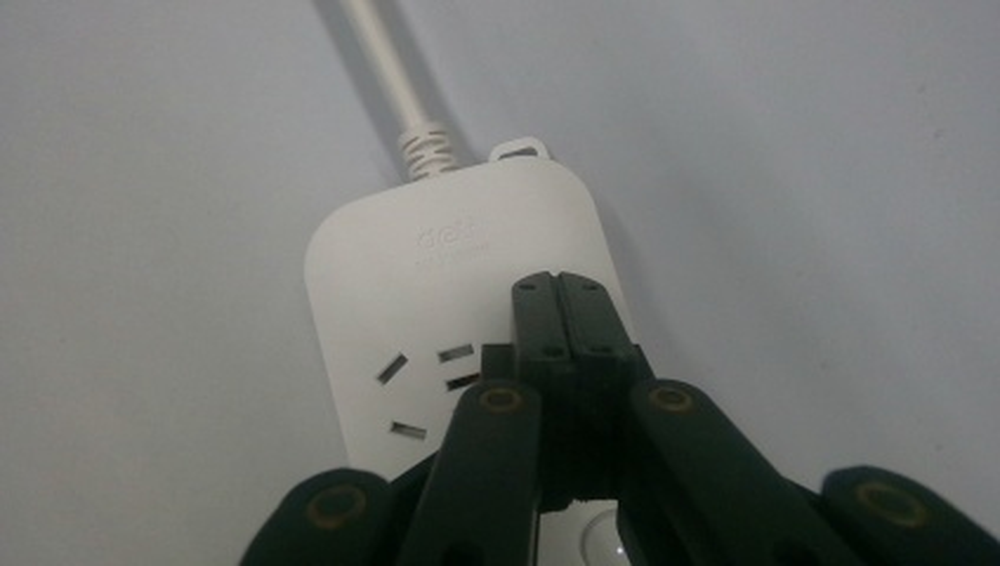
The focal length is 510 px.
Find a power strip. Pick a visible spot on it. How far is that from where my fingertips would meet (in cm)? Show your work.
Where the fingertips would meet: at (539, 322), depth ≈ 11.2 cm
Power strip: at (446, 253), depth ≈ 10.8 cm
Ahead = object depth - fingertip depth = 10.8 - 11.2 = -0.4 cm
Right of the fingertips ≈ -2.0 cm
Down from the fingertips ≈ -1.5 cm
Distance = √(ahead² + right² + down²) = √((-0.4)² + (-2.0)² + (-1.5)²) = 2.5 cm
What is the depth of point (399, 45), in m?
0.146
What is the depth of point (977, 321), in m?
0.138
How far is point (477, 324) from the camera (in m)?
0.107
